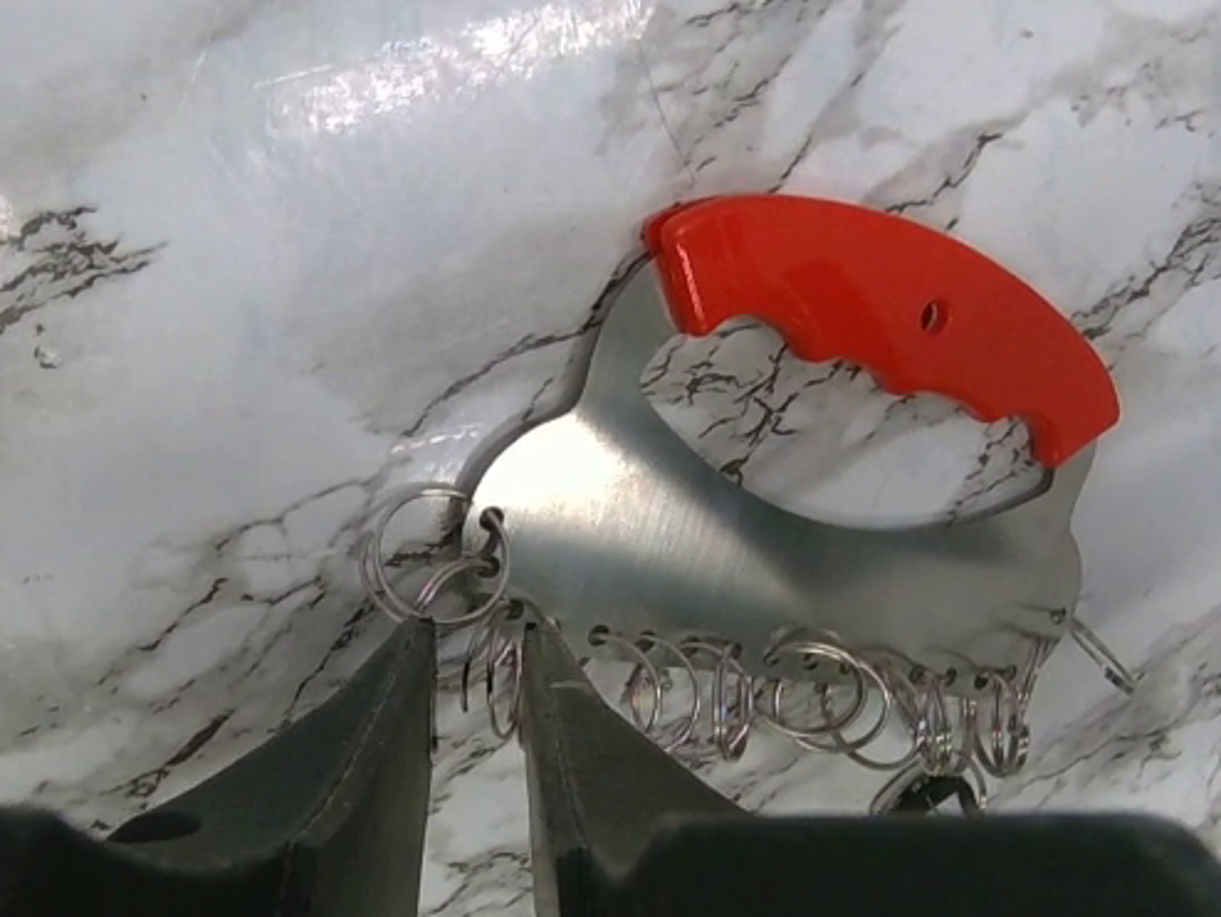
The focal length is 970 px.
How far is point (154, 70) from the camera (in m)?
0.128
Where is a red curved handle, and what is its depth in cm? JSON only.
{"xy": [866, 287], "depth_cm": 17.0}
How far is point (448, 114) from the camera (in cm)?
14.3
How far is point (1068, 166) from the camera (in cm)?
18.6
